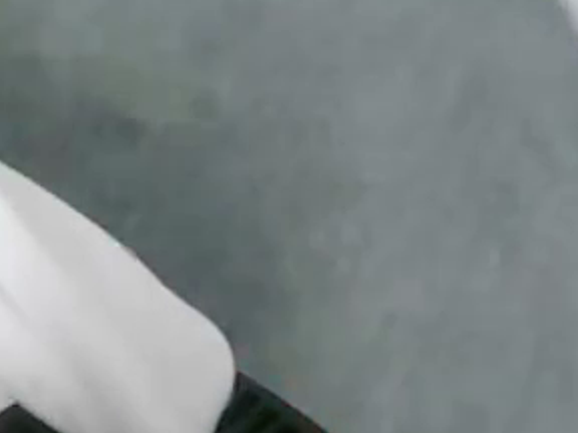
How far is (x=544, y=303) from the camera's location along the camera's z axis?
1.354 feet

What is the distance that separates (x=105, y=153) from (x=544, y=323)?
9.28 inches

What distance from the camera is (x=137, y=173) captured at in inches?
10.54

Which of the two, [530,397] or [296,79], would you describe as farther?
[530,397]

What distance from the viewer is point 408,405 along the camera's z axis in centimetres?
35.6

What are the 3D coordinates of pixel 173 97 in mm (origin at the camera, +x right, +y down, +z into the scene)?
(-35, -37, 275)

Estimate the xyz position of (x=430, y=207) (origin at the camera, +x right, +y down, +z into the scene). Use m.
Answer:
(0.055, -0.004, 0.358)

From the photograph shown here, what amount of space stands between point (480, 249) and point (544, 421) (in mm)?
93

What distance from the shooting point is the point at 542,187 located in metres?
0.407

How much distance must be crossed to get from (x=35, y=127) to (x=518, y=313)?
238 mm

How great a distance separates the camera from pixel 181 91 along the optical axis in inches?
10.90

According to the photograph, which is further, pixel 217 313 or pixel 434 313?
pixel 434 313

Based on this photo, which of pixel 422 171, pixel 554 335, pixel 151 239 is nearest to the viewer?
pixel 151 239

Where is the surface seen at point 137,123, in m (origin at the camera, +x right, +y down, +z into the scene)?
(-0.045, -0.028, 0.267)

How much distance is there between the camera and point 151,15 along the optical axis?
0.879 feet

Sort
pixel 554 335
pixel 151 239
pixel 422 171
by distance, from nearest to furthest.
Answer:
pixel 151 239 → pixel 422 171 → pixel 554 335

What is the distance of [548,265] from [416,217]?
3.59 inches

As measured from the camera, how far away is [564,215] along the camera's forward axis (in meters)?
0.419

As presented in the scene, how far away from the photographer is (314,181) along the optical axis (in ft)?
1.038

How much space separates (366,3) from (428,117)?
54 millimetres

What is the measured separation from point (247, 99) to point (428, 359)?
0.442 feet

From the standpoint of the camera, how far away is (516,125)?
392 millimetres
